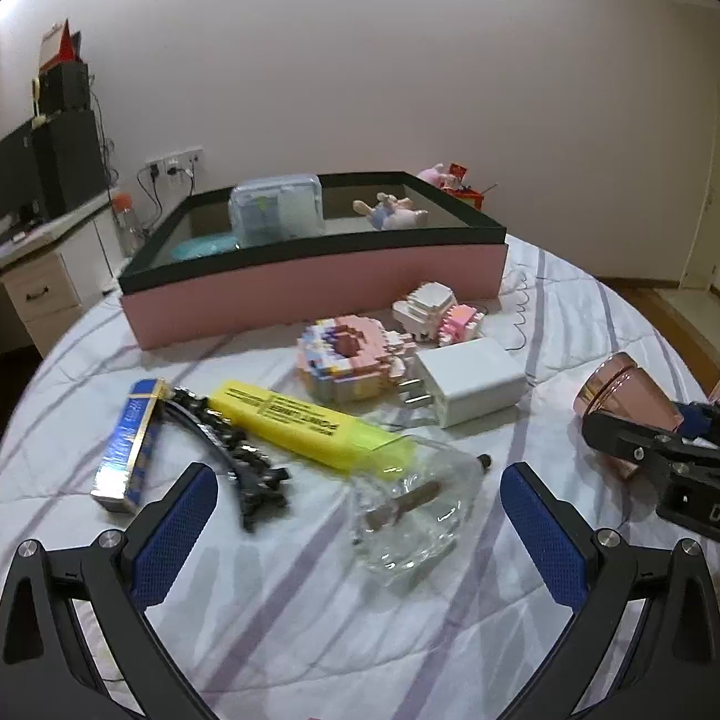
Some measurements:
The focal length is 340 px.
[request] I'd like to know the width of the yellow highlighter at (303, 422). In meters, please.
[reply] roughly 0.025 m
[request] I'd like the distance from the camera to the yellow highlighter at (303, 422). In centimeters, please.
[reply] The camera is 15.1 cm from the yellow highlighter at (303, 422).
